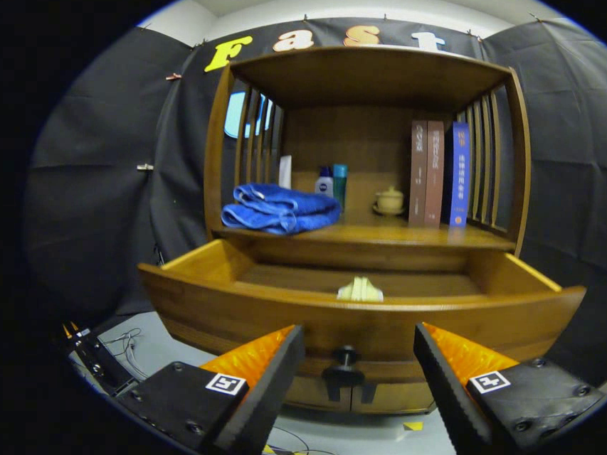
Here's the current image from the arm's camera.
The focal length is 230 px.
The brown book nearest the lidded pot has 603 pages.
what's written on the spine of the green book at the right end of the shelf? That book is blue, not green; its spine has Chinese characters.
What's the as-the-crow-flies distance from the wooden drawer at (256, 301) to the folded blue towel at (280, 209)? approximately 0.237 m
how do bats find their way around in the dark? Most bats use echolocation, making high-pitched calls and listening for the echoes.
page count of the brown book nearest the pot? 603 pages
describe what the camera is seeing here A two-jaw gripper with orange pads faces a wooden cabinet with an open drawer and a shelf holding a cloth, bottles, a small pot and books, with black sheeting behind.
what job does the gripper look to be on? Probably opening or closing the drawer
